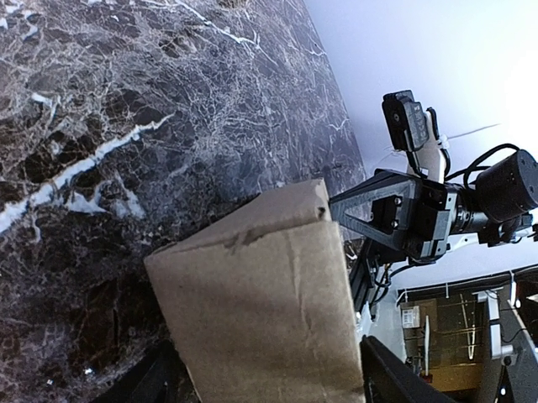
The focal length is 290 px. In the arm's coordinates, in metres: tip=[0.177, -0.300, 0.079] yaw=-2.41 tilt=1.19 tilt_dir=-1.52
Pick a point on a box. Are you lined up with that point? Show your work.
Box: at (253, 293)
Spot straight below the gripper: (268, 355)
Offset right in the picture ≈ -0.020 m
Offset up in the picture ≈ 0.022 m
Picture right, in the arm's axes = (cos(yaw), sin(yaw)) = (cos(-2.41), sin(-2.41)) = (-0.744, -0.668)
Picture up, in the arm's axes = (-sin(yaw), cos(yaw)) = (0.668, -0.744)
Move = offset right × picture right + offset up × picture up = -0.020 × (-0.744, -0.668) + 0.022 × (0.668, -0.744) = (0.030, -0.003) m
Goal = tip + move = (0.177, -0.300) + (0.030, -0.003) = (0.207, -0.303) m
Distance to move = √(0.030² + (-0.003)²) = 0.030 m
Lined up (within 0.02 m)? 0.030 ≥ 0.02, so no
